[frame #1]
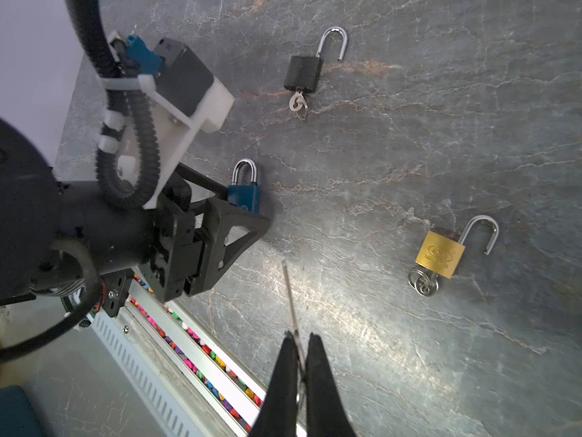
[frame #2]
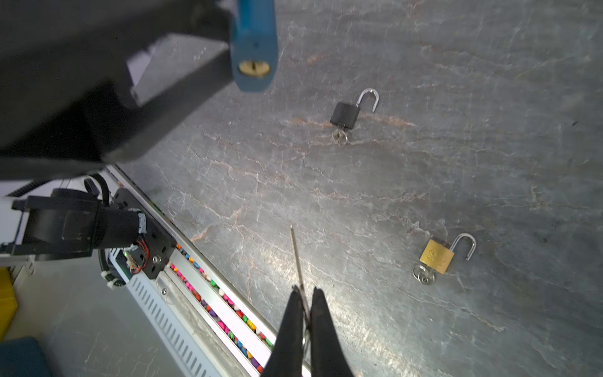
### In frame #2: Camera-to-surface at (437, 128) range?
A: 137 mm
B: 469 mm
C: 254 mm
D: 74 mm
C: 254 mm

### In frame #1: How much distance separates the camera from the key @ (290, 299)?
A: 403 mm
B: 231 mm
B: 231 mm

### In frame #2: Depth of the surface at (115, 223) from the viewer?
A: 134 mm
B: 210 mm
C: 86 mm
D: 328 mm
D: 328 mm

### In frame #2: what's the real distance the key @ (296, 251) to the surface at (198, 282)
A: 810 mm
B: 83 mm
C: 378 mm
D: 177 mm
D: 177 mm

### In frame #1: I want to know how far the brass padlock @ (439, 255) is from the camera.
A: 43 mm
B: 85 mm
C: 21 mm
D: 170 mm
D: 170 mm

